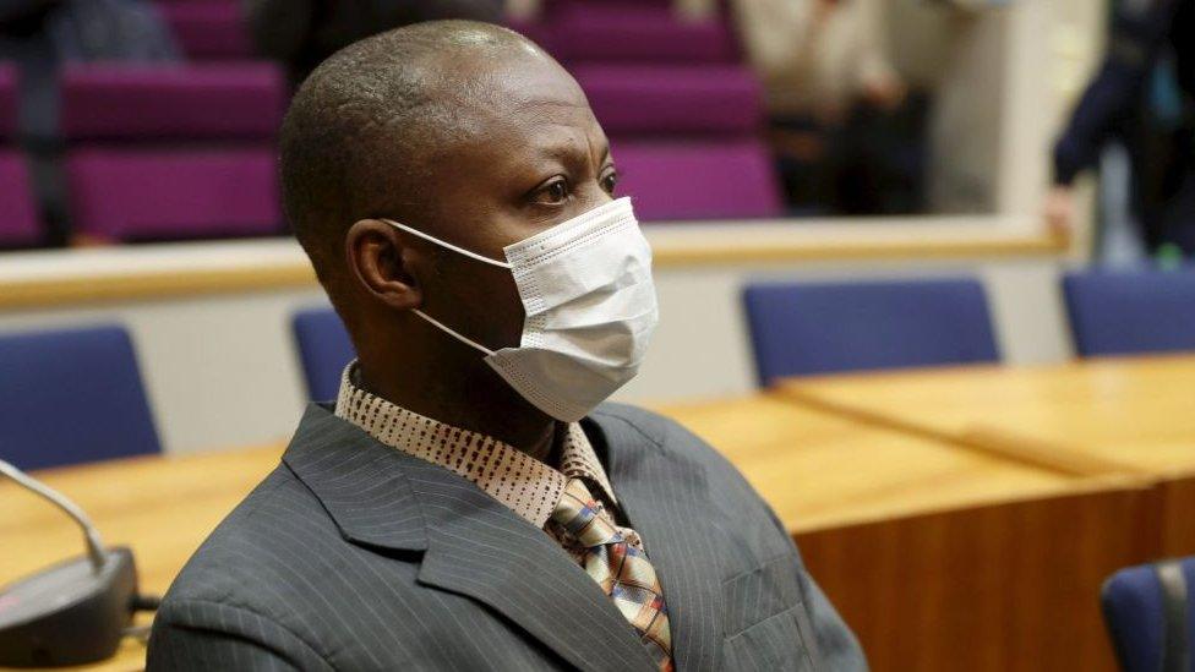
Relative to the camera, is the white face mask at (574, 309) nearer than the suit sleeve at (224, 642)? no
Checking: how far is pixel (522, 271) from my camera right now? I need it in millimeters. 1192 millimeters
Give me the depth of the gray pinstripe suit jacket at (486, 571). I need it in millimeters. 1145 millimeters
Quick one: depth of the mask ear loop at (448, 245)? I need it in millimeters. 1175 millimeters
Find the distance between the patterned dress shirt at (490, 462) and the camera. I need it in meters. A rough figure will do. 1.21 meters
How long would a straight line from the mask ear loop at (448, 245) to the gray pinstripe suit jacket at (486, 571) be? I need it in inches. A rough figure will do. 8 inches
